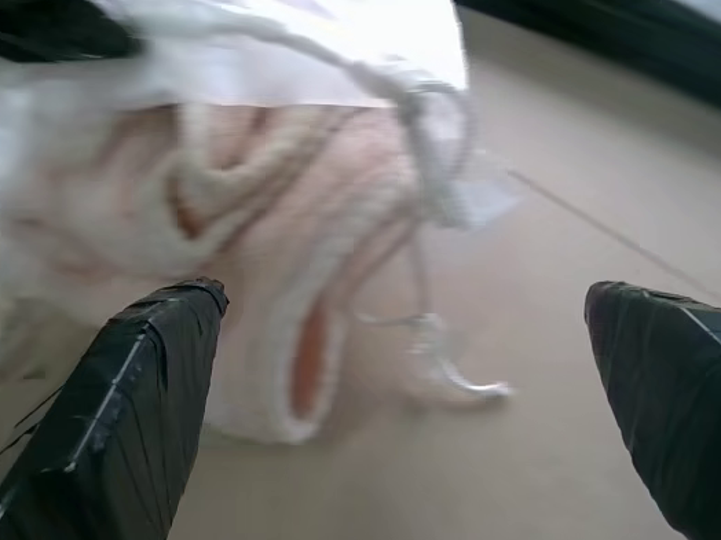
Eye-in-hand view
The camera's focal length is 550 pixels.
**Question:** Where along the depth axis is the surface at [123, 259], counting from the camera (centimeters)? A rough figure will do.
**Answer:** 14

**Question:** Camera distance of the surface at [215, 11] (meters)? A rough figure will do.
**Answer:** 0.13

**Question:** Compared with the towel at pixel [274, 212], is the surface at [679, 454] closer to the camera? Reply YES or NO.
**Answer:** YES

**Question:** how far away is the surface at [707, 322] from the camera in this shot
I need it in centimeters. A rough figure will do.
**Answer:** 7

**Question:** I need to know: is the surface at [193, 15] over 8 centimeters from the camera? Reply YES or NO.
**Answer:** YES

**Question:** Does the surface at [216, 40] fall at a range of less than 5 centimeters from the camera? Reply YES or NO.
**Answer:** NO

